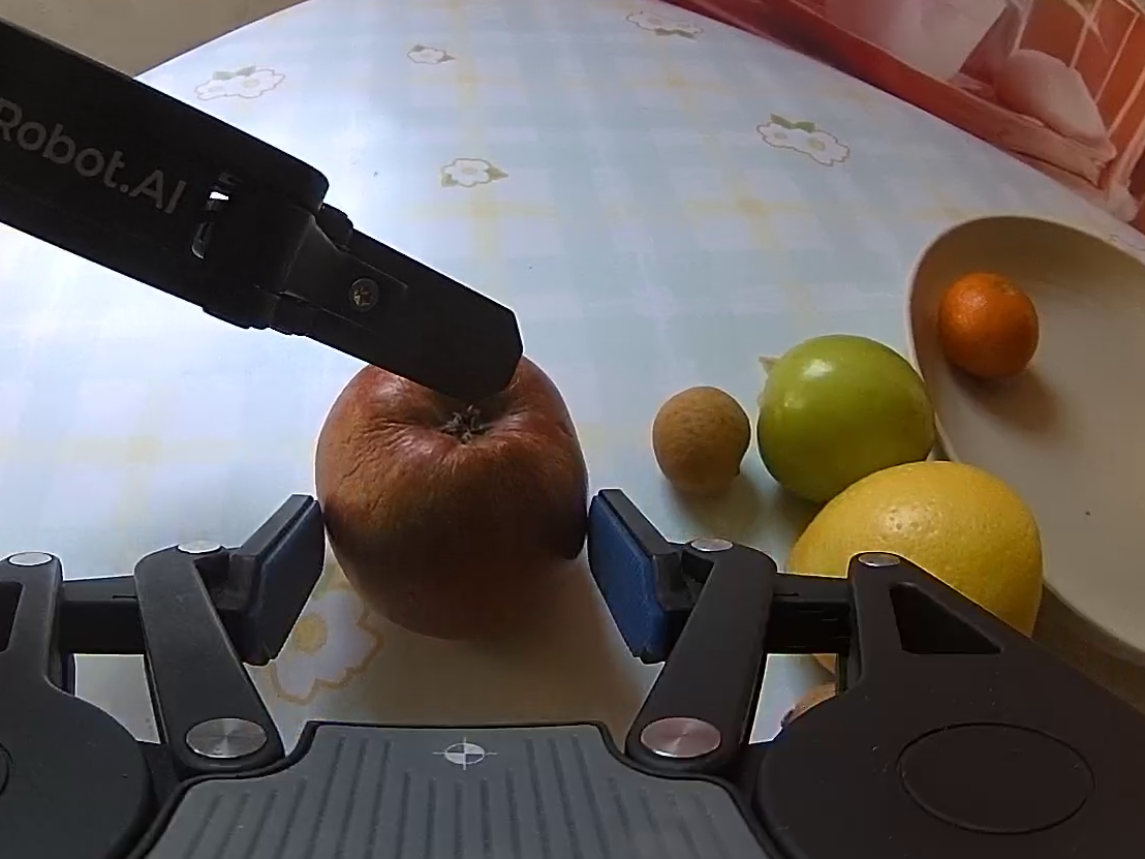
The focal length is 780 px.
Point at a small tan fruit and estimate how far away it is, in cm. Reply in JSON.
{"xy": [701, 438], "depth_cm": 19.1}
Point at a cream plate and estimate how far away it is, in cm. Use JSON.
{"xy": [1112, 435], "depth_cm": 19.9}
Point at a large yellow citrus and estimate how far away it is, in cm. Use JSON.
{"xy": [919, 539], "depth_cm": 13.4}
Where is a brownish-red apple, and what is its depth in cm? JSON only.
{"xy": [454, 496], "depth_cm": 12.0}
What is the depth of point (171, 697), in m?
0.06
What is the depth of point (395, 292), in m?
0.12
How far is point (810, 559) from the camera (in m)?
0.15
